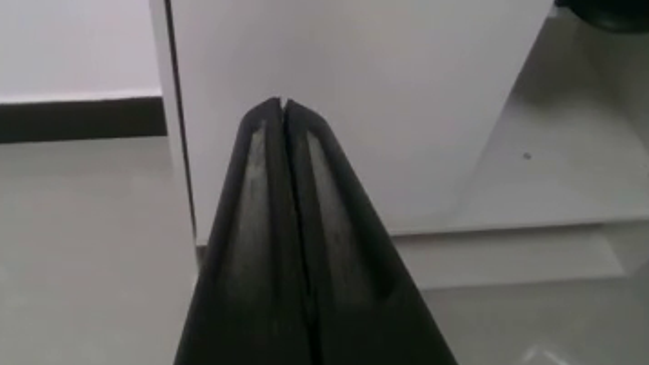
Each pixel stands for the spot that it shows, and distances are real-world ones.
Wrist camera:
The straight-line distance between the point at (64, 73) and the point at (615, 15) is 48.9 cm.
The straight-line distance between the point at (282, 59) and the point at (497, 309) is 39.7 cm.
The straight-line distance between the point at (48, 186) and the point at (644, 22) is 55.2 cm.
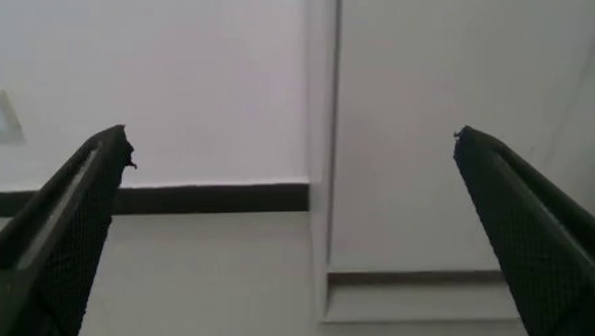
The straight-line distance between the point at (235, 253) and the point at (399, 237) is 29.0 cm.
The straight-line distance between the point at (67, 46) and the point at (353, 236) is 46.7 cm.
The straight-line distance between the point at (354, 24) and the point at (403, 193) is 19.7 cm.
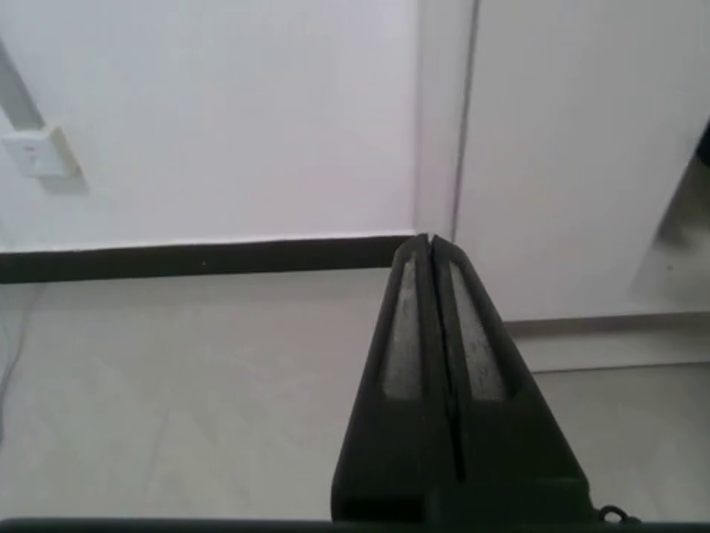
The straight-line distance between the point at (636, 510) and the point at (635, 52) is 48.4 cm.
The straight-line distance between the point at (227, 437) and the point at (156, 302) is 25.6 cm.
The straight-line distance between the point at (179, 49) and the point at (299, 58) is 13.8 cm.
